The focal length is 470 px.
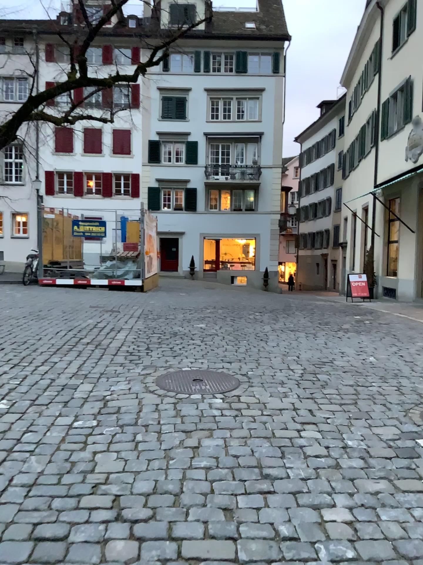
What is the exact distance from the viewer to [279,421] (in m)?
3.37

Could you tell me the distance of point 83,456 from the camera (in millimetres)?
2785

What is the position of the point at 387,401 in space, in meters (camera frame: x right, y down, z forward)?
(1.45, 1.03, 3.85)

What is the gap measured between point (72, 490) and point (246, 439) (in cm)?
114

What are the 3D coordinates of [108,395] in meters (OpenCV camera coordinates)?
(-0.85, 0.98, 3.86)

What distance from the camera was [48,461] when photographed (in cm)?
273

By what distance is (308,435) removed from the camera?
315 centimetres

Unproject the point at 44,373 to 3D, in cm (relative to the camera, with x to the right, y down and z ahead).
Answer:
(-156, 90, 438)

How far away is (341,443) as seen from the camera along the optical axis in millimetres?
3031

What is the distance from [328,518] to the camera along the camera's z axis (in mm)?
2232

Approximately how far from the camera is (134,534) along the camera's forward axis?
2.08 metres

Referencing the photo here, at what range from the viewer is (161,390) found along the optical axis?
13.2 feet

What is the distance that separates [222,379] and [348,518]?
7.18 feet

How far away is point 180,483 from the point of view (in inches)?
98.7

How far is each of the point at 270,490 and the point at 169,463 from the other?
616mm
